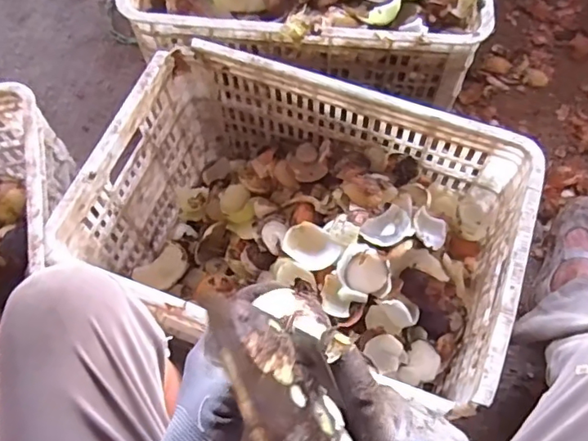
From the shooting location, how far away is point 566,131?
3.324ft

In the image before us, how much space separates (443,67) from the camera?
80.2 cm

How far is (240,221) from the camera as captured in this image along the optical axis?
84.6 centimetres

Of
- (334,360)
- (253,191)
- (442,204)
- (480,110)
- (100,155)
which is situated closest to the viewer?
(334,360)

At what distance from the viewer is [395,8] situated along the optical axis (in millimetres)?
775

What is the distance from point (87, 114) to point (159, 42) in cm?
31.2

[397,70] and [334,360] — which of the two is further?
[397,70]

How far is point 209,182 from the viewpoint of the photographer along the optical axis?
96.7 cm

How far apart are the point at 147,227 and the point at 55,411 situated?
0.480 m

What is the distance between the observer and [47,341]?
405 mm

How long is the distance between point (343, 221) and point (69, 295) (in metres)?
0.359

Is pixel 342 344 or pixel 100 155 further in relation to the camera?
pixel 100 155

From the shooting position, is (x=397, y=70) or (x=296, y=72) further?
(x=397, y=70)

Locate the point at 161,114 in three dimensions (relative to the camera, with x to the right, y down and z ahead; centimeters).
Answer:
(-19.0, -15.2, 77.6)

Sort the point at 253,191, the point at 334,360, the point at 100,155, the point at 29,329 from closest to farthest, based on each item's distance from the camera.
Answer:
the point at 334,360
the point at 29,329
the point at 100,155
the point at 253,191

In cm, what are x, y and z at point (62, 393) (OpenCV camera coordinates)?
(-16.9, 12.6, 39.4)

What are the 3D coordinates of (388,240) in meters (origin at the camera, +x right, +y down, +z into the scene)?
(0.124, 0.026, 0.699)

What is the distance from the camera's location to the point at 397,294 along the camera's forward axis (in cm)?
66.0

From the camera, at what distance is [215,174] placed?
3.206ft

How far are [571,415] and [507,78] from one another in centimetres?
80.4

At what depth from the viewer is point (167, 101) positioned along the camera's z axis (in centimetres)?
78.3

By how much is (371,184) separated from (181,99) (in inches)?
12.55

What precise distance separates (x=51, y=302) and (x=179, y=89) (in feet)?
1.507
